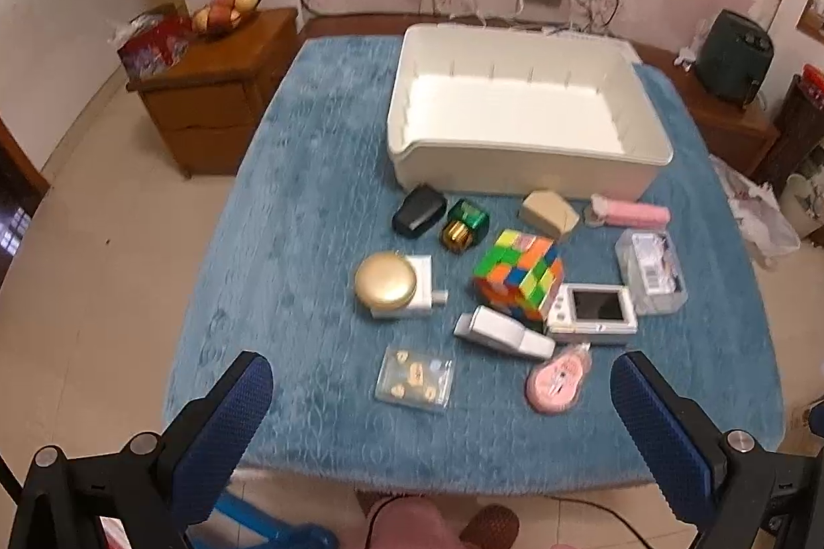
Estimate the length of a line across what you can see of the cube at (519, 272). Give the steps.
True size ≈ 7.4 cm
Edges: (483, 256), (557, 290)
Size in pixels = √((557 - 483)² + (290 - 256)²) = 81 px
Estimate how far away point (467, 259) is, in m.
0.411
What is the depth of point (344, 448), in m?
0.307
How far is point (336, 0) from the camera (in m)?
1.259
